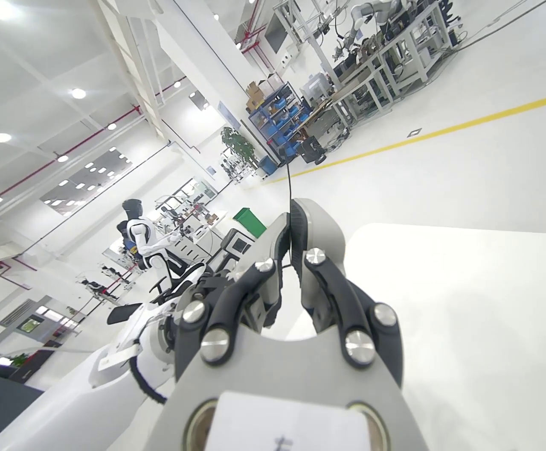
If you stretched a string from point (145, 67) straight to point (503, 41), how long would it be? Report lengths in feet. Leave out the unit.
24.8

Please identify which of point (477, 39) and point (228, 105) is nearest the camera.
point (477, 39)

What is the depth value of point (145, 67)? Report lengths in feet. Leave out the unit.
17.6

